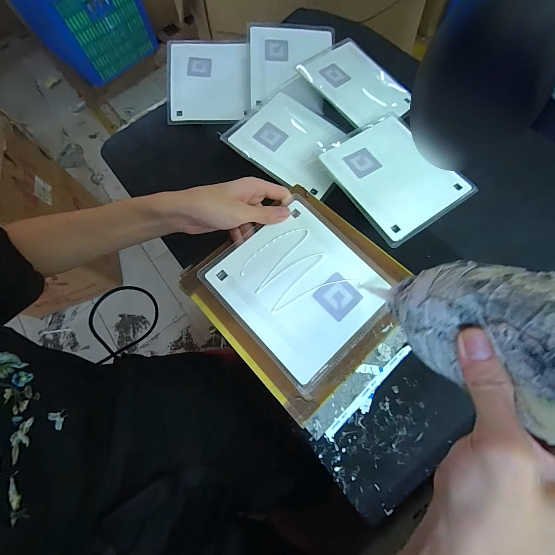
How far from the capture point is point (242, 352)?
29.9 centimetres

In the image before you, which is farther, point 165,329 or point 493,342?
point 165,329

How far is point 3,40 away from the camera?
1.637 m

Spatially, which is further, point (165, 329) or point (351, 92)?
point (165, 329)

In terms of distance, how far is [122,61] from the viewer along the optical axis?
1527mm

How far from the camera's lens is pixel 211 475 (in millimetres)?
409

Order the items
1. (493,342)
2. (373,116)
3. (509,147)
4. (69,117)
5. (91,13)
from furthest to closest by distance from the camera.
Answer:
1. (69,117)
2. (91,13)
3. (509,147)
4. (373,116)
5. (493,342)

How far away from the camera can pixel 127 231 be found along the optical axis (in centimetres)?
31.5

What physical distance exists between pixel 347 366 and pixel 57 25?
2.024 metres

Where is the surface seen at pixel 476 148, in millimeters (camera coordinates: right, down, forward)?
(369, -239, 516)

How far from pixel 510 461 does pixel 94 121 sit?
2.098 meters

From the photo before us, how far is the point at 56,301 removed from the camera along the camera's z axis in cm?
110.1

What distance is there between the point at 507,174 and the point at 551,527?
54.9 cm

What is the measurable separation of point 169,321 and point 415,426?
1014 mm

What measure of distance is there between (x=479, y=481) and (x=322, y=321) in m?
0.178

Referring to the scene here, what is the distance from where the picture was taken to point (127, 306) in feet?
3.841

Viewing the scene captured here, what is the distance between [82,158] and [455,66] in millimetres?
1699

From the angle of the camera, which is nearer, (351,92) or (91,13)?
(351,92)

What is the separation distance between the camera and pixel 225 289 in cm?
30.5

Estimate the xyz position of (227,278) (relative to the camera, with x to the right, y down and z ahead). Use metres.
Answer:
(-0.056, 0.001, 0.311)

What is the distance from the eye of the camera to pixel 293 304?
0.301 m

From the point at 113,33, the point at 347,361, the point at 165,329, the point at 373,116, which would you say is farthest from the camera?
the point at 113,33

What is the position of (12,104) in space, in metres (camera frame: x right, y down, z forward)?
(-1.553, -1.014, 1.626)
